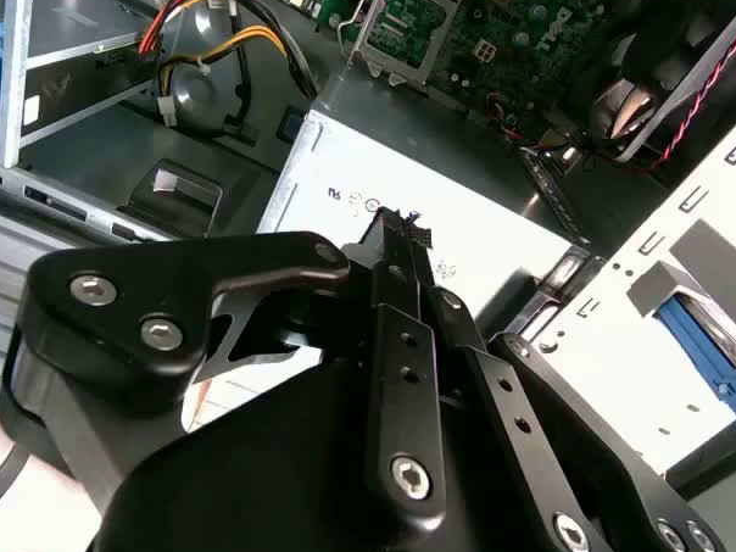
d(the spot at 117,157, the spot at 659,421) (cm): 54.2
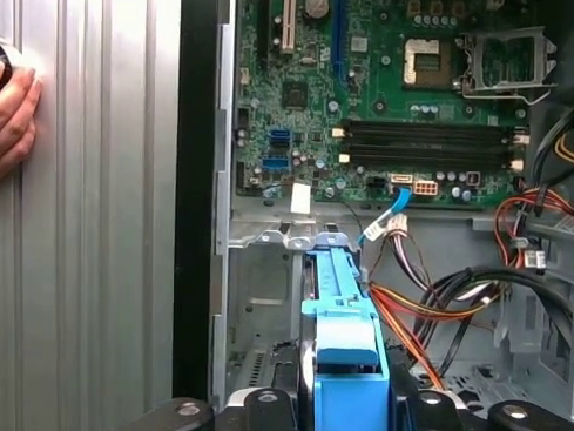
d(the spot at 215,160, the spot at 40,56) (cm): 27.3
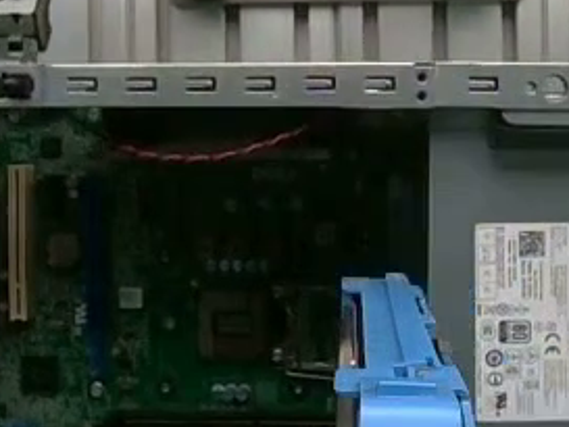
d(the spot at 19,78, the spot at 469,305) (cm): 18.9
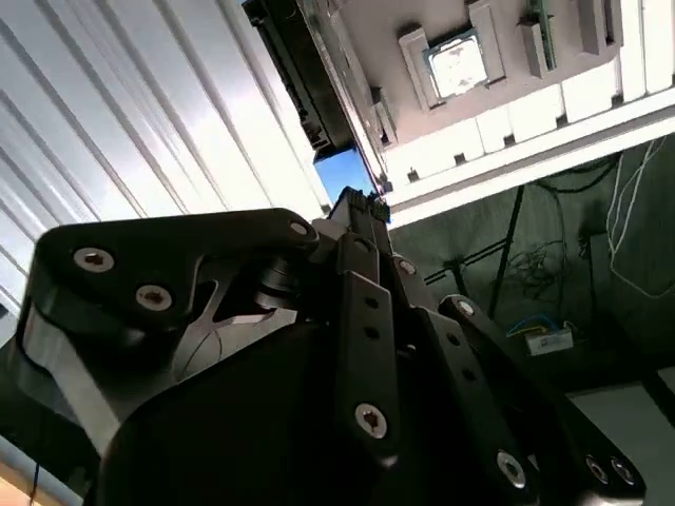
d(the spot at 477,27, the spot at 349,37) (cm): 8.5
